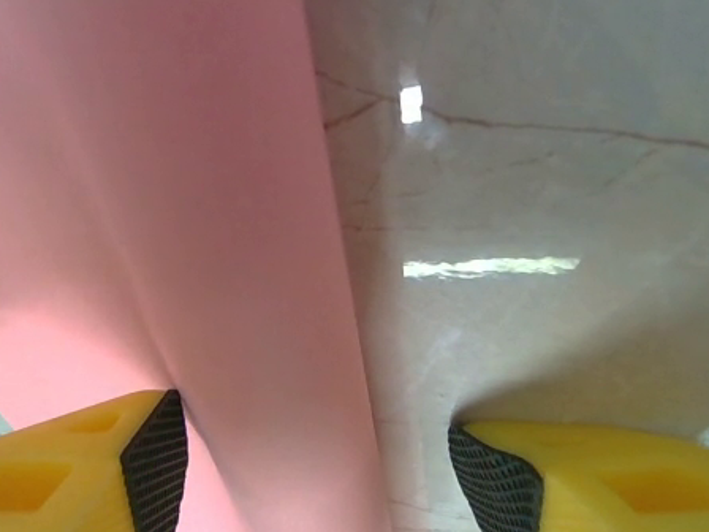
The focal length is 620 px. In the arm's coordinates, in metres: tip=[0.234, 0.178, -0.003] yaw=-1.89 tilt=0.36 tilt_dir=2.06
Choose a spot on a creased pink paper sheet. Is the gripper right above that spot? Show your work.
Creased pink paper sheet: at (75, 159)
Where the gripper would land: (333, 420)
Error right in the image ≈ -0.026 m
Error up in the image ≈ 0.048 m
Image right, in the arm's axes = (cos(yaw), sin(yaw)) = (cos(-1.89), sin(-1.89)) = (-0.314, -0.949)
Image up, in the arm's axes = (-sin(yaw), cos(yaw)) = (0.949, -0.314)
Move = error right × image right + error up × image up = -0.026 × (-0.314, -0.949) + 0.048 × (0.949, -0.314) = (0.054, 0.010) m
New position = tip + move = (0.234, 0.178) + (0.054, 0.010) = (0.288, 0.188) m
Length of the move = √(0.054² + 0.010²) = 0.055 m
Lined up (within 0.02 m)? 0.055 ≥ 0.02, so no
